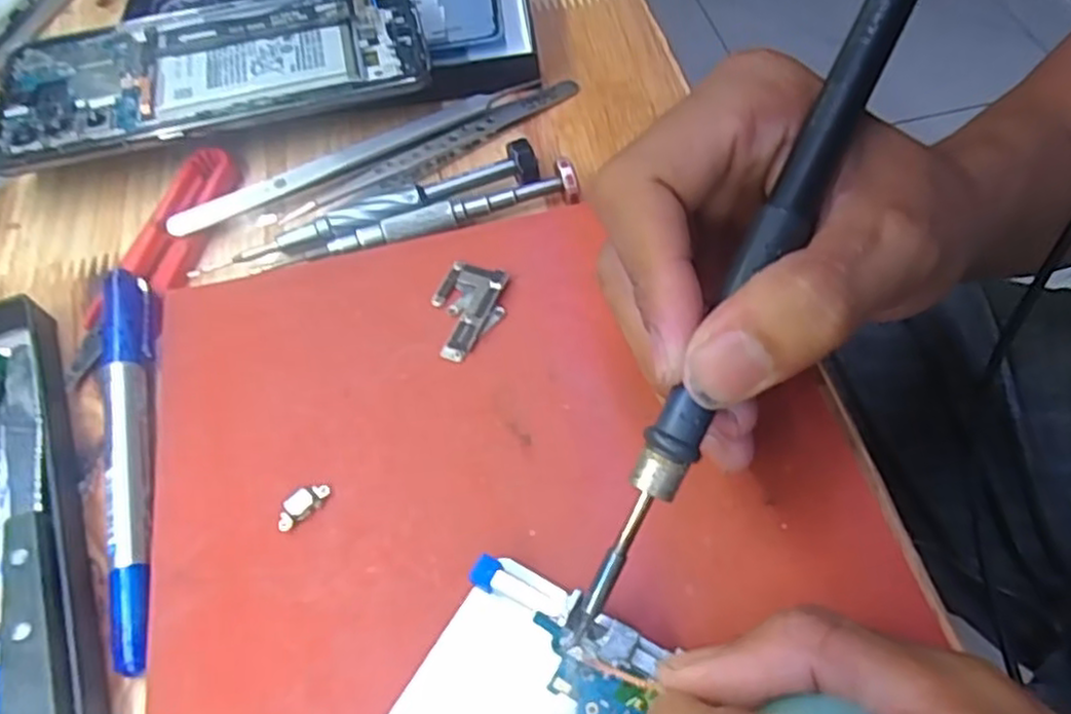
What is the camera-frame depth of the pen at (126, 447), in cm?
21.3
